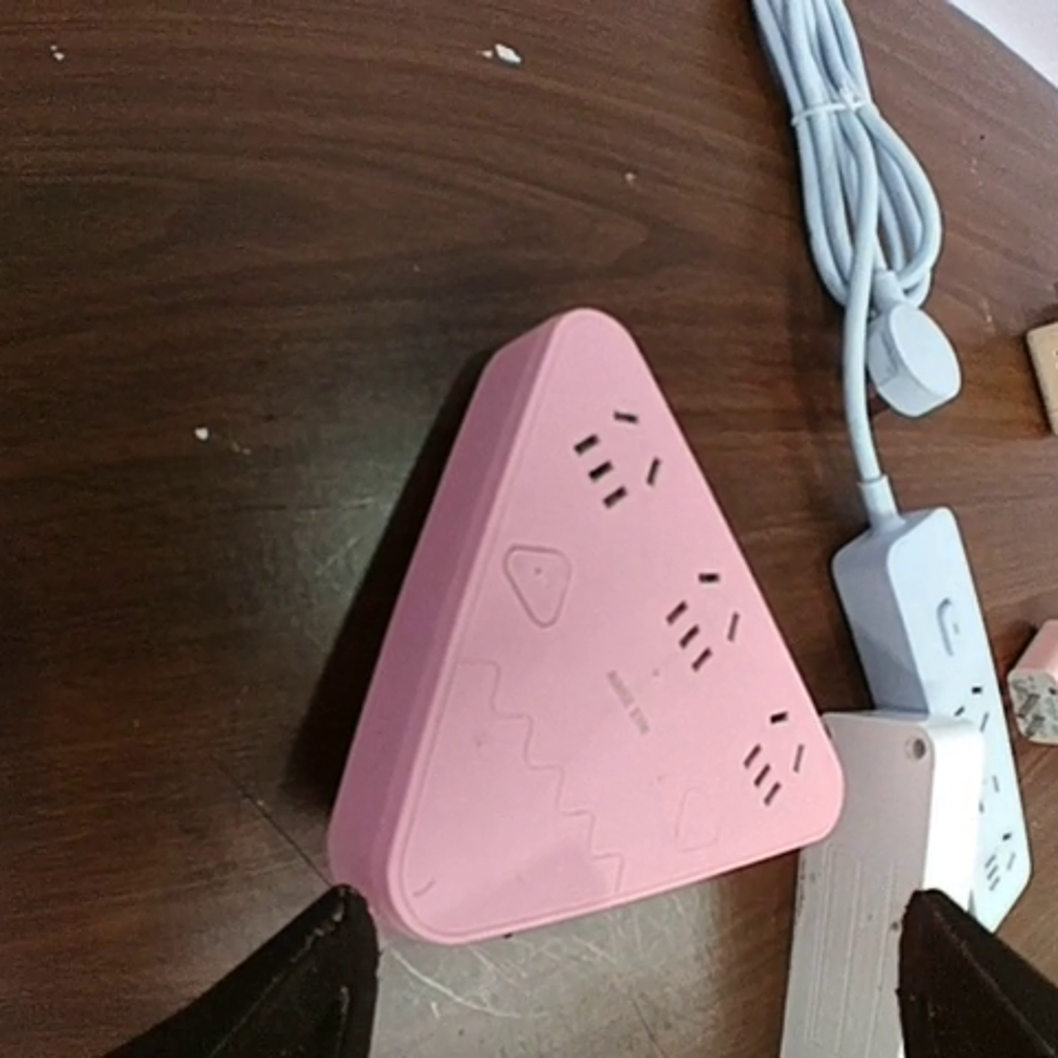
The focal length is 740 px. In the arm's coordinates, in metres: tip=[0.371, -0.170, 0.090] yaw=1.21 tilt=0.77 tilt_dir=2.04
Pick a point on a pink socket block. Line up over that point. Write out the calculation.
Pink socket block: at (589, 737)
Spot straight below the gripper: (522, 864)
Error right in the picture: about 0.017 m
Error up in the picture: about 0.023 m
Picture right, in the arm's axes = (cos(yaw), sin(yaw)) = (cos(1.21), sin(1.21)) = (0.353, 0.936)
Picture up, in the arm's axes = (-sin(yaw), cos(yaw)) = (-0.936, 0.353)
Move = error right * picture right + error up * picture up = 0.017 * (0.353, 0.936) + 0.023 * (-0.936, 0.353) = (-0.016, 0.024) m
New position = tip + move = (0.371, -0.170) + (-0.016, 0.024) = (0.355, -0.146) m
Distance to move = sqrt((-0.016)^2 + 0.024^2) = 0.029 m
Lined up before the move (within 0.02 m)? 0.029 >= 0.02, so no
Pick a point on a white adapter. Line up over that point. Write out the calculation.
White adapter: at (902, 838)
Spot straight below the gripper: (522, 864)
Error right in the picture: about 0.122 m
Error up in the picture: about -0.018 m (as if seen from straight overhead; perspective puts the point's pixel above the landing spot)
Picture right, in the arm's axes = (cos(yaw), sin(yaw)) = (cos(1.21), sin(1.21)) = (0.353, 0.936)
Picture up, in the arm's axes = (-sin(yaw), cos(yaw)) = (-0.936, 0.353)
Move = error right * picture right + error up * picture up = 0.122 * (0.353, 0.936) + (-0.018) * (-0.936, 0.353) = (0.060, 0.108) m
New position = tip + move = (0.371, -0.170) + (0.060, 0.108) = (0.431, -0.062) m
Distance to move = sqrt(0.060^2 + 0.108^2) = 0.124 m
Lined up before the move (within 0.02 m)? 0.124 >= 0.02, so no
